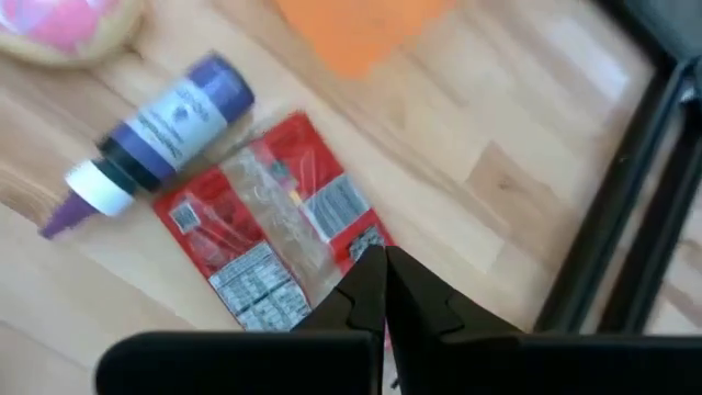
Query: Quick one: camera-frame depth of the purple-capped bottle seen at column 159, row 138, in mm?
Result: Somewhere near 175 mm.
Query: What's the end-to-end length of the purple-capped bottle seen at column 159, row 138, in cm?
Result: About 13.0 cm, I think.
